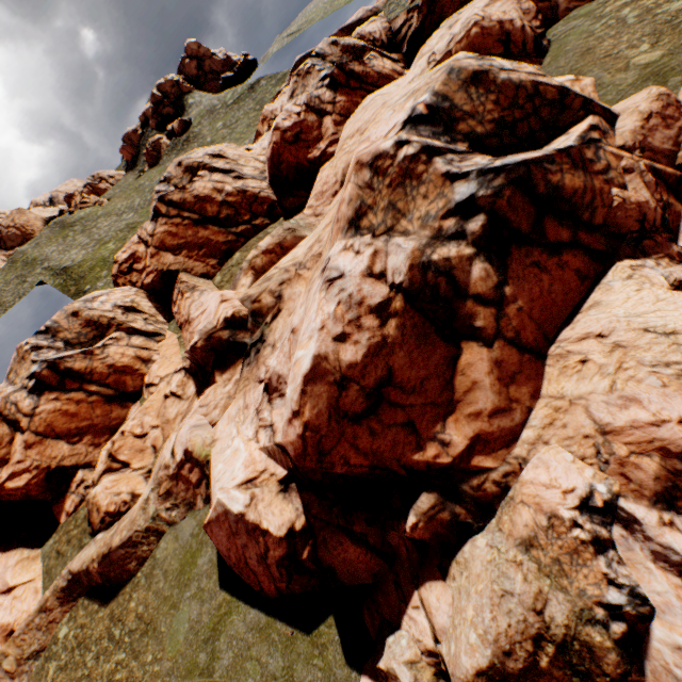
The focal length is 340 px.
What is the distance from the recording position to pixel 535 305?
8602mm

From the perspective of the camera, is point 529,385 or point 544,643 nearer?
point 544,643

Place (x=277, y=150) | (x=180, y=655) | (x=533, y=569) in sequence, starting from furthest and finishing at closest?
(x=277, y=150), (x=180, y=655), (x=533, y=569)

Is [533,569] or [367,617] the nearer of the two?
[533,569]

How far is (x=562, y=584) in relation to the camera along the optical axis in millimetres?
6441

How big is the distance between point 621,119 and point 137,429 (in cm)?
2545

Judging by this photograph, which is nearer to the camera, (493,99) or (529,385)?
(529,385)

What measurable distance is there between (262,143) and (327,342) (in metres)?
34.4

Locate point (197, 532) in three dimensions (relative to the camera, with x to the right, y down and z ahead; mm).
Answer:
(-6032, 8050, 14352)

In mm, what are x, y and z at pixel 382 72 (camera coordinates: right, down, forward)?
(3363, -21969, 27953)

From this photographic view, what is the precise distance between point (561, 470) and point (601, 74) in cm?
1927

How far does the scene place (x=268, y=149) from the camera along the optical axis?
87.8 ft

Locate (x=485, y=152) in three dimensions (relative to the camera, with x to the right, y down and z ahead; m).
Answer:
(4.48, -5.83, 10.57)

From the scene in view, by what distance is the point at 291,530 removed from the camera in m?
10.4

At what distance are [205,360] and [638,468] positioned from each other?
711 inches

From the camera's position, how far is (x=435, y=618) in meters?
7.93

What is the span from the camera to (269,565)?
10609 mm

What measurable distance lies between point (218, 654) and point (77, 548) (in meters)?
12.5

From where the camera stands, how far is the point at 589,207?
9.11m

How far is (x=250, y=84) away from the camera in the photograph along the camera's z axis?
56.7 meters

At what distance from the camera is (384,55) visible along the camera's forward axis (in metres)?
29.3

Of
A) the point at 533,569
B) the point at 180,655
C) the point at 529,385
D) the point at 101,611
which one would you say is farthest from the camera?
the point at 101,611

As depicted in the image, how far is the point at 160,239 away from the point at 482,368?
95.3 ft
